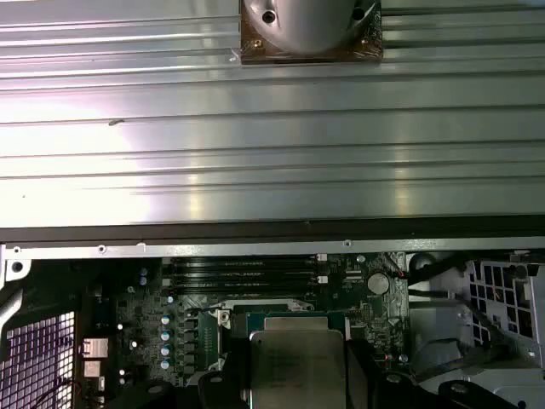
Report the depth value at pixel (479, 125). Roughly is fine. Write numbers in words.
three hundred sixty-nine millimetres
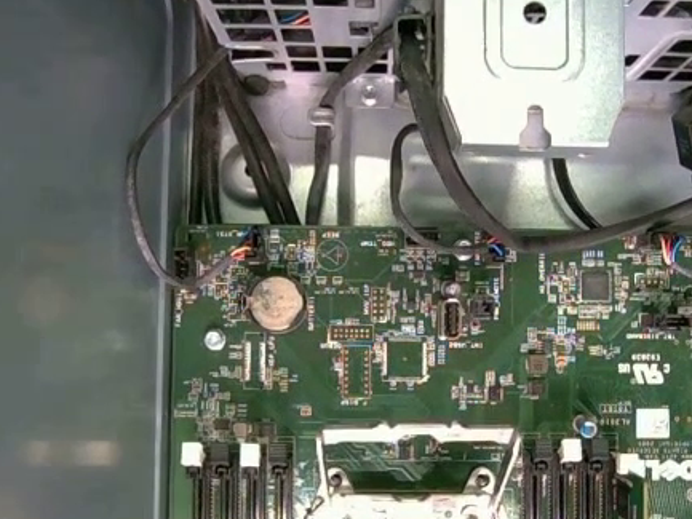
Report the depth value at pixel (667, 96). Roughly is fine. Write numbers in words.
two hundred fifty-nine millimetres
